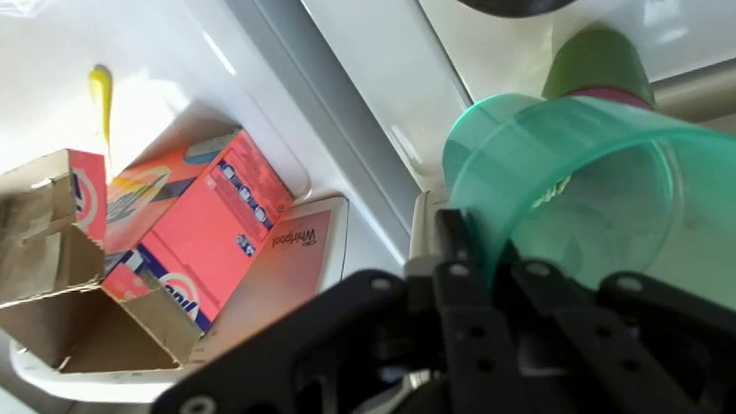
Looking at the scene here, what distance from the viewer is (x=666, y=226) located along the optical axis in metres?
0.205

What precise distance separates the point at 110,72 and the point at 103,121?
77mm

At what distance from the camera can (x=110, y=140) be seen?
65.0cm

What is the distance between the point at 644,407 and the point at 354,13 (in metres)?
0.406

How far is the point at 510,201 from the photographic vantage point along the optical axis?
14.6 centimetres

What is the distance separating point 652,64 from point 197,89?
403 mm

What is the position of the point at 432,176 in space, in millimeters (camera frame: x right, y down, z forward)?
(61, -29, 526)

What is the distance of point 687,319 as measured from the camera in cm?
10.9

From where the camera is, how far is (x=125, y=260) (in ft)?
1.382

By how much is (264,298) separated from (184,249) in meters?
0.128

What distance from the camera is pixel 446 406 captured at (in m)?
0.086

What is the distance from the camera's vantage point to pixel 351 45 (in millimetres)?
459

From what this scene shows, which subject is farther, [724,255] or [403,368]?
[724,255]

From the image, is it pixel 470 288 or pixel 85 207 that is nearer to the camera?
pixel 470 288

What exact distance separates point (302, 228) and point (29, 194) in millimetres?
252

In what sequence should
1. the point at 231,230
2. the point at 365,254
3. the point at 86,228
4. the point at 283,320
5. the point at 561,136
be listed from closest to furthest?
the point at 283,320
the point at 561,136
the point at 86,228
the point at 231,230
the point at 365,254

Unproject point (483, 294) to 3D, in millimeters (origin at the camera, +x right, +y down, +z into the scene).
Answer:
(24, 18, 117)

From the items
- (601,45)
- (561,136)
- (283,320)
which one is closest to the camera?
(283,320)

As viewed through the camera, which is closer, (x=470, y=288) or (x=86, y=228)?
(x=470, y=288)

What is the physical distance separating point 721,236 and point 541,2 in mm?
184

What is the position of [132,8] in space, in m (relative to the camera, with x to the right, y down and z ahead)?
(-0.217, -0.183, 0.502)

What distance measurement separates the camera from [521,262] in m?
0.132

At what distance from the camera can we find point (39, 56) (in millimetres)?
584
